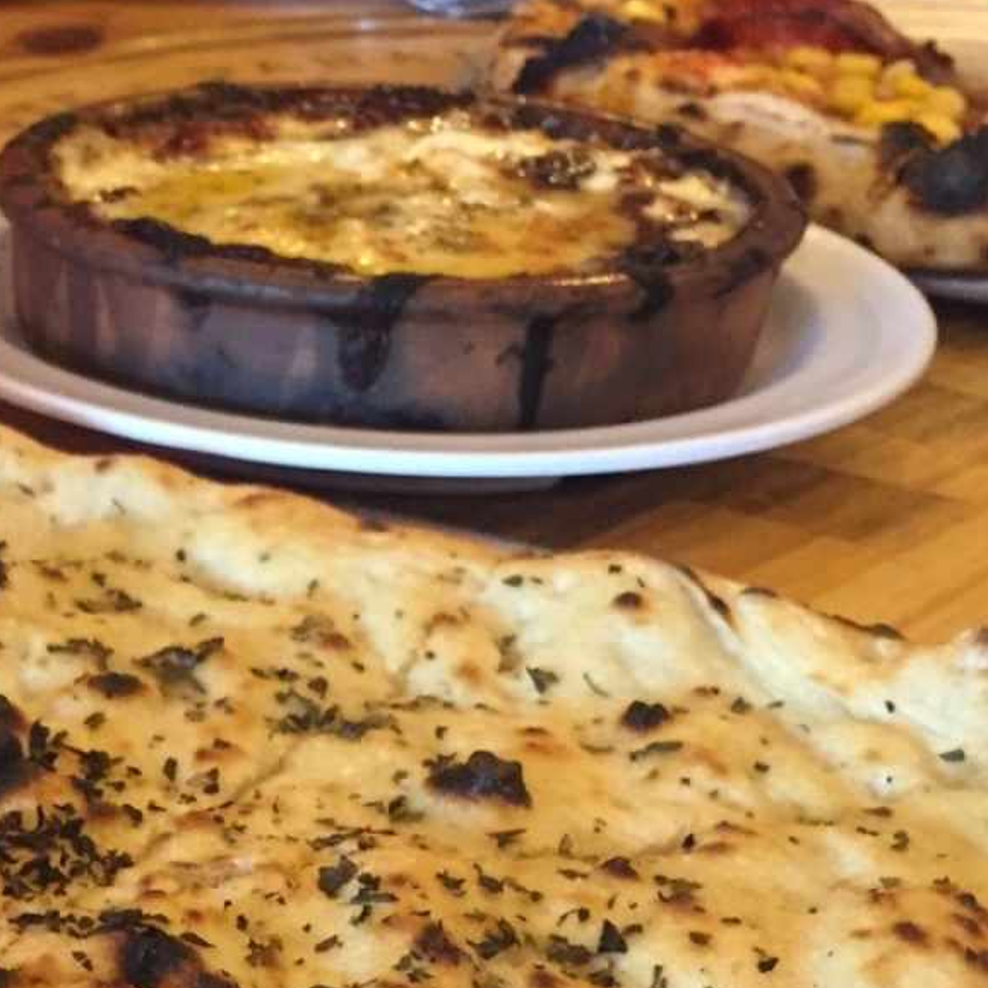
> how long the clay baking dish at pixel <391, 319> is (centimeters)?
12.6
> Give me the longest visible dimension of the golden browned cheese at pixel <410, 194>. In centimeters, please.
12.5
